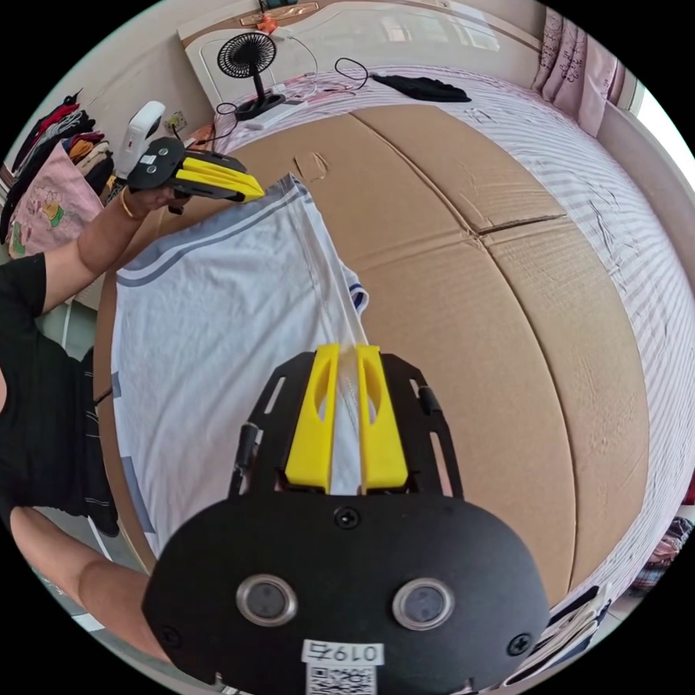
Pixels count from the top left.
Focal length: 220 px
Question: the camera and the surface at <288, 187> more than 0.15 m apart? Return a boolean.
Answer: true

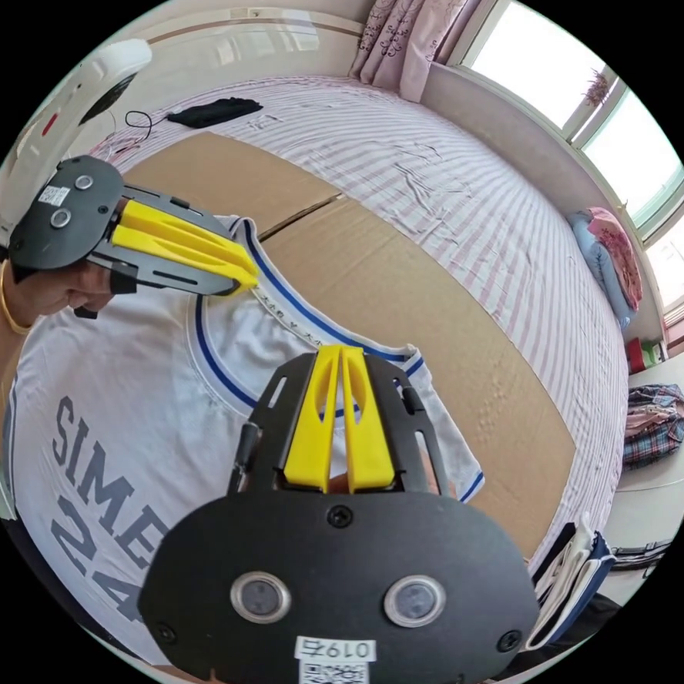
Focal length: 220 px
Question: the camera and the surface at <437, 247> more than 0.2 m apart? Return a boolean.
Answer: true

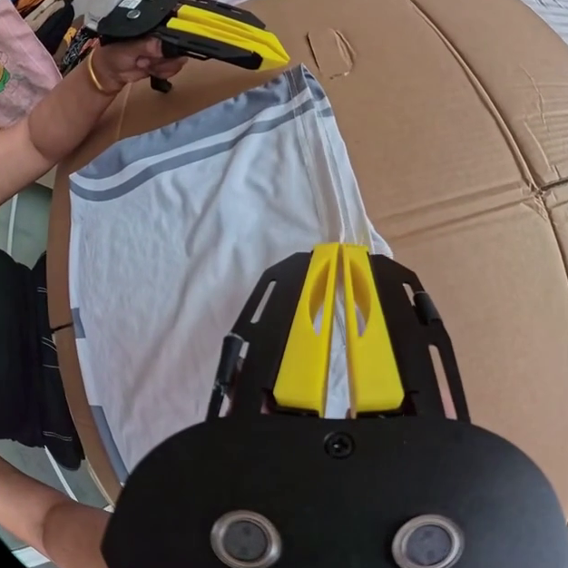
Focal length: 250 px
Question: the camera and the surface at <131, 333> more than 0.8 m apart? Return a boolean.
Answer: false

